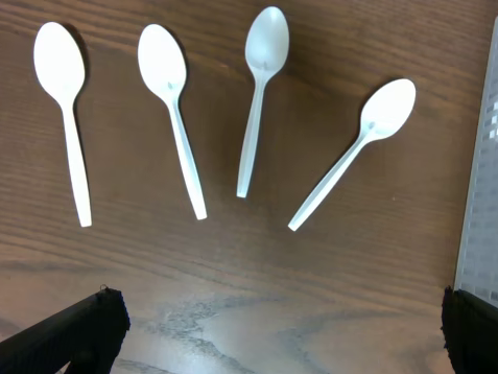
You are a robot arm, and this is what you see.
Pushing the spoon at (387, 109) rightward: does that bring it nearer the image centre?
No.
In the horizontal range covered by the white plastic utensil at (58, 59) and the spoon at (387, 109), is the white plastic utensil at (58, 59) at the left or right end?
Left.
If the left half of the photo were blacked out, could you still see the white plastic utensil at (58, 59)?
No.
